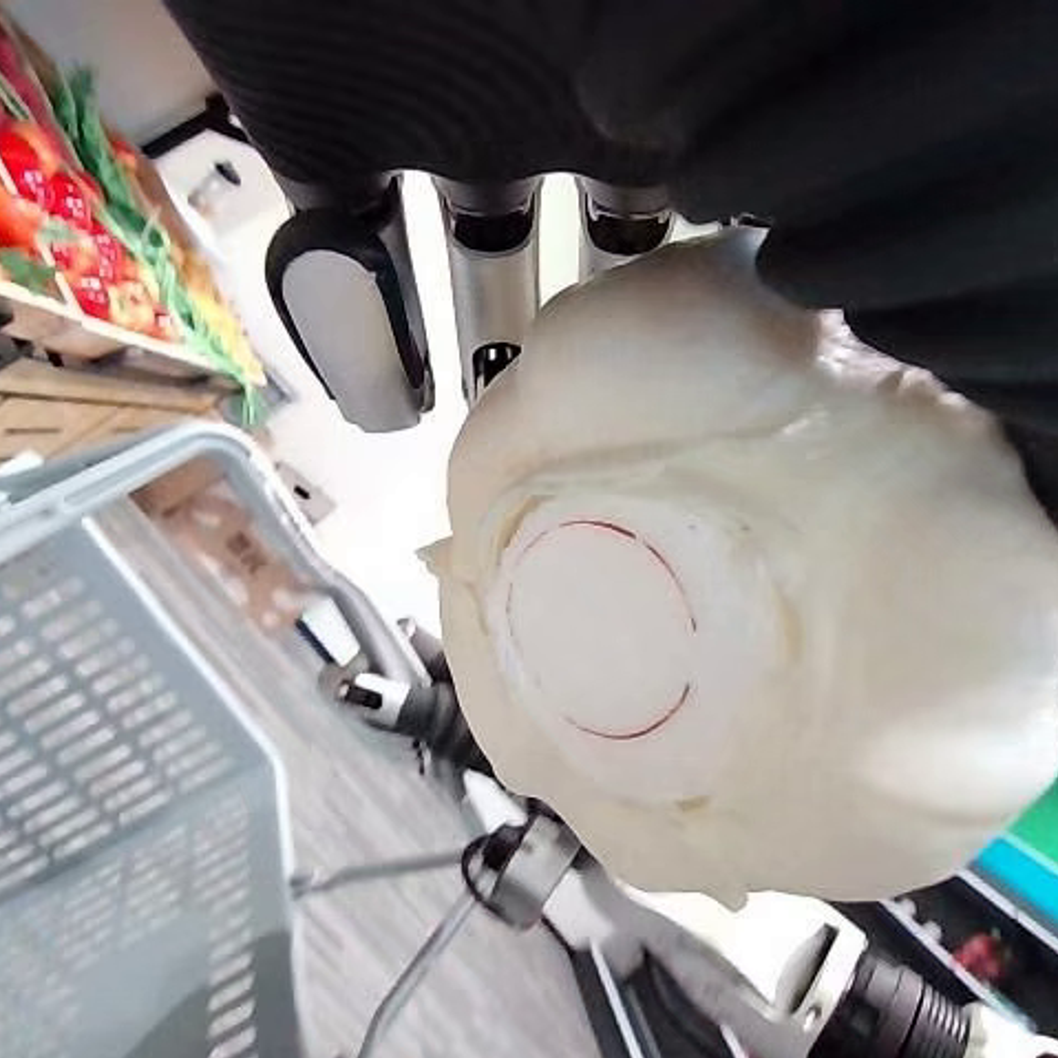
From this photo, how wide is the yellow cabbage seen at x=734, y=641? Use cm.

Close to 9.0 centimeters.

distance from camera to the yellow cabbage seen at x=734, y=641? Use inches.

Looks like 3.3 inches.

